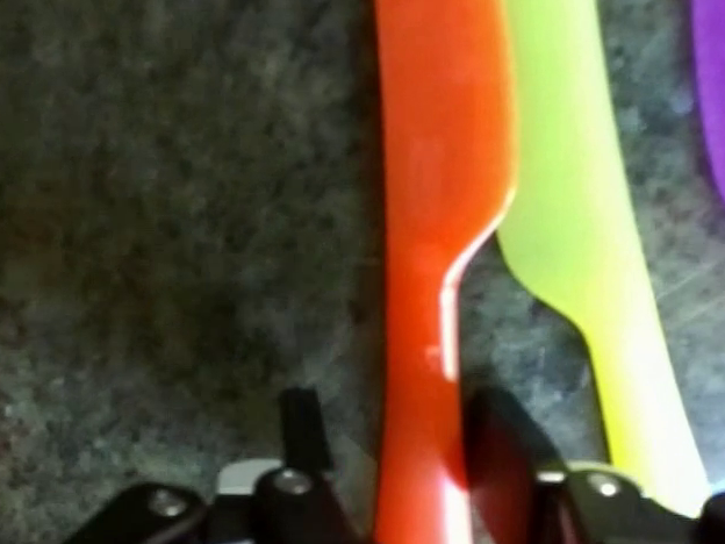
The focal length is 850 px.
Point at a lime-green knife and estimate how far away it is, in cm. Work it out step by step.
Pixel: (567, 231)
Edge pixels: (501, 246), (633, 217)
Apparent size = sqrt((633 - 501)^2 + (246 - 217)^2) = 135 px
Physical size ≈ 2.3 cm
Depth = focal length * physical size / apparent size = 850 * 2.3 / 135 = 14.5 cm
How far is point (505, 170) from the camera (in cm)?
14.9
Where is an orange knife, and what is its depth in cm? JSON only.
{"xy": [438, 5], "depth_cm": 14.0}
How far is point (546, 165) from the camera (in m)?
0.149
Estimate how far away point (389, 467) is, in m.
0.172
